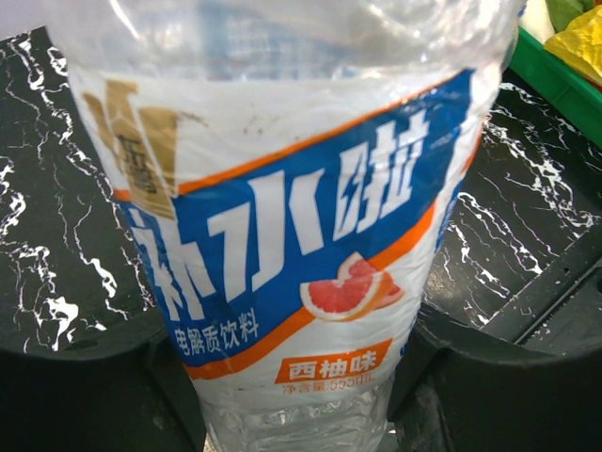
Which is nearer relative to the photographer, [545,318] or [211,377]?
[211,377]

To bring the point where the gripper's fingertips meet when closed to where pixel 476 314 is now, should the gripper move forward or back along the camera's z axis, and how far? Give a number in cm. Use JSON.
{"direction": "forward", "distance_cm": 28.7}

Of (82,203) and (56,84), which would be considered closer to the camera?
(82,203)

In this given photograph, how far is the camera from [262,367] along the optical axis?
75mm

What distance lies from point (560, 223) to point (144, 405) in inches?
22.39

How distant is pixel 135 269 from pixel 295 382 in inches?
15.35

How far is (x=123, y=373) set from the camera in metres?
0.066

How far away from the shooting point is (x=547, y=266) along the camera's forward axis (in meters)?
0.469

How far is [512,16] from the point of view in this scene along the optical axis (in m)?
0.052

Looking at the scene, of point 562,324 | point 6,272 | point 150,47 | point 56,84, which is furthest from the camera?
point 56,84

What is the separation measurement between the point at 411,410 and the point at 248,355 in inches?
2.18

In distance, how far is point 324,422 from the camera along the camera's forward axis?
0.090m

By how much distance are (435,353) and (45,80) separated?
2.032 feet

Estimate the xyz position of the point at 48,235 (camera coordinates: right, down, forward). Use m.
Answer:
(-0.297, 0.008, 0.424)

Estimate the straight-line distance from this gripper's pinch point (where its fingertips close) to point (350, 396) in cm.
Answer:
6.8

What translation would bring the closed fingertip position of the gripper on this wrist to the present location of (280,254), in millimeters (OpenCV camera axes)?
(-2, -15, -90)

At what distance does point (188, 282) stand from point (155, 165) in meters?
0.022

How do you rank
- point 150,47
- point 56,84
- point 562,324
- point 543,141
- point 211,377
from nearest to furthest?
point 150,47 → point 211,377 → point 562,324 → point 56,84 → point 543,141

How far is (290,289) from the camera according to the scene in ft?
0.208

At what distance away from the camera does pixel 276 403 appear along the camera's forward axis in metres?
0.084

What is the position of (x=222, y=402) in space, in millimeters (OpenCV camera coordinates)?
(-19, 41, 86)

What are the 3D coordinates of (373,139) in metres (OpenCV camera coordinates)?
(0.010, -0.013, 0.051)

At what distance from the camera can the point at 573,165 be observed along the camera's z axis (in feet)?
1.745

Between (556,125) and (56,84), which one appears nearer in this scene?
(56,84)

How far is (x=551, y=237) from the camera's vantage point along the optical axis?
1.587ft

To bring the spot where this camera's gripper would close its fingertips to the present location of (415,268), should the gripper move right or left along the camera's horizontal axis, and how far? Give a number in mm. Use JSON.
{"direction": "right", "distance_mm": 23}

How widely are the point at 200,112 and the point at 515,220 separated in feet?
1.745
